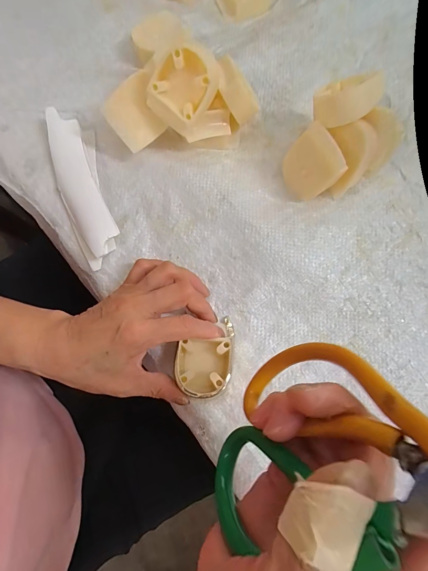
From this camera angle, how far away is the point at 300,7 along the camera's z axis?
13.22 inches

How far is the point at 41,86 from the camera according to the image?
311mm

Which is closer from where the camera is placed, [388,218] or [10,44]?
[388,218]

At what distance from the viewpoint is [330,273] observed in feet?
0.881

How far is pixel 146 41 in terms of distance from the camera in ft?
1.088

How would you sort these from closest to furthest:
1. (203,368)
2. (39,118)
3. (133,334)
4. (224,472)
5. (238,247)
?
(224,472), (133,334), (203,368), (238,247), (39,118)

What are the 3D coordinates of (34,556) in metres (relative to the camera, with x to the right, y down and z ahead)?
(-0.135, 0.205, 0.223)

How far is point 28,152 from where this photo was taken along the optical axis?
0.960 ft

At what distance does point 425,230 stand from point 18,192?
0.398 meters

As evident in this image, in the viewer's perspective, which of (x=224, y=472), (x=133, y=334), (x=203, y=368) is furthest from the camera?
(x=203, y=368)

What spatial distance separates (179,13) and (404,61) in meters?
0.263

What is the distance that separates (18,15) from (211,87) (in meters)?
0.283

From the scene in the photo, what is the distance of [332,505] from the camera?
88mm

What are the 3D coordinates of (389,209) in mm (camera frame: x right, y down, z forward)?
(169, -73, 284)

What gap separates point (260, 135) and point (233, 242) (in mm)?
126

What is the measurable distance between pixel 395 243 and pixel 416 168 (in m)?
0.096

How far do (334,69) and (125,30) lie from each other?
240 mm

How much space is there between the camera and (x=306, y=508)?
0.298 feet

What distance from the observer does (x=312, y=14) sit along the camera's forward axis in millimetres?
330

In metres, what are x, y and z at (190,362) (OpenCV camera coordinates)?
(-0.019, 0.064, 0.246)

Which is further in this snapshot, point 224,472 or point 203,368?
point 203,368

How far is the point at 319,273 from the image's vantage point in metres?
0.268

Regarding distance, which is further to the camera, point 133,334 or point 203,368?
point 203,368
